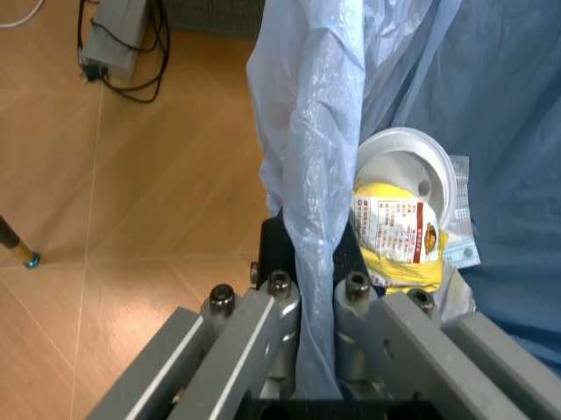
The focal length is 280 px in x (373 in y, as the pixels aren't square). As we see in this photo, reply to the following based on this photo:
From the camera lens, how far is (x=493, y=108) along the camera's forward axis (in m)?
0.194

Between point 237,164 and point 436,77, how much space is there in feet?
2.528

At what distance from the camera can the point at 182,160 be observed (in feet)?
2.925

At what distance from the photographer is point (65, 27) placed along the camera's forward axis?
92.4cm

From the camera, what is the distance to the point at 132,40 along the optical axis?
909 millimetres

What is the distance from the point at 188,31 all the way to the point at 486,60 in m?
1.038

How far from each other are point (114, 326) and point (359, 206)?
0.768 meters

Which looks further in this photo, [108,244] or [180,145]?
[180,145]

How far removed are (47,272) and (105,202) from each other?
18.9cm

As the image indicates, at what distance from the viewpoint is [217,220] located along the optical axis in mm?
867

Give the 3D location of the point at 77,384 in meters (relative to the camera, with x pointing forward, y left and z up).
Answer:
(0.688, 0.492, -0.318)

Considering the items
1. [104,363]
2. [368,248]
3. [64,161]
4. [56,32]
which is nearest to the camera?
[368,248]

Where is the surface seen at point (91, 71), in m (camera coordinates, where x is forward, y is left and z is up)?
(0.886, 0.589, 0.325)

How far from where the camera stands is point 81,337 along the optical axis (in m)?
0.715

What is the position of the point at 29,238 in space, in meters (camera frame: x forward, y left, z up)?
(0.747, 0.661, -0.056)

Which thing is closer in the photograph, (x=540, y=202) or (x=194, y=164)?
(x=540, y=202)

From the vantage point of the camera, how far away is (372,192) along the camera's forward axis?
18.4cm

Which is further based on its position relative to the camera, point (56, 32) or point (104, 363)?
point (56, 32)

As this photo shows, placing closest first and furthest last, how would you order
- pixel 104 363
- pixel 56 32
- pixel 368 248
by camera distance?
pixel 368 248, pixel 104 363, pixel 56 32

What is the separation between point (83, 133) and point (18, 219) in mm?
238

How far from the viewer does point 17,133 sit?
2.657 ft

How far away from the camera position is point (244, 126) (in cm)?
96.7

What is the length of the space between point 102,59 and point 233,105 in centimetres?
40.9
